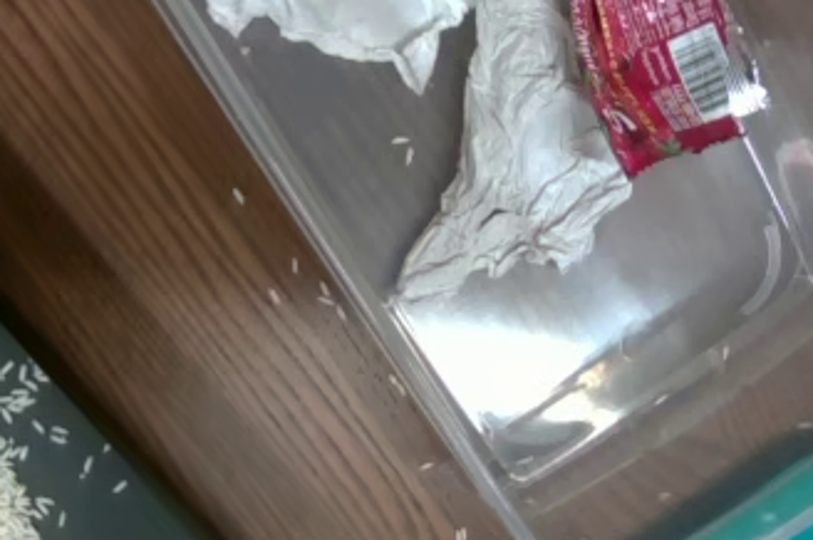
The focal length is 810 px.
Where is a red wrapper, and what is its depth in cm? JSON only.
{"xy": [653, 23], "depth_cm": 28.3}
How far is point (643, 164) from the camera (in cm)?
28.7
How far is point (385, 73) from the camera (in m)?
0.302
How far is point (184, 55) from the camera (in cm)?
29.8
